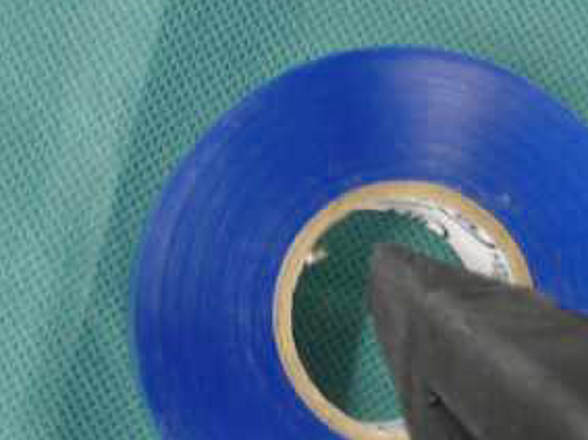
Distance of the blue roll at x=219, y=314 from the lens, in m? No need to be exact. approx. 0.18 m
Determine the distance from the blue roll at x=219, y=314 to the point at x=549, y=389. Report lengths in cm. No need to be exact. approx. 8 cm
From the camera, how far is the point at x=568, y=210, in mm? approx. 192 mm
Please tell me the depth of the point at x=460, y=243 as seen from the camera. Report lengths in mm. approx. 202 mm
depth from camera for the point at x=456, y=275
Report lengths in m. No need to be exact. approx. 0.14 m
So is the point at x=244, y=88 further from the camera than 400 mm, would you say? no
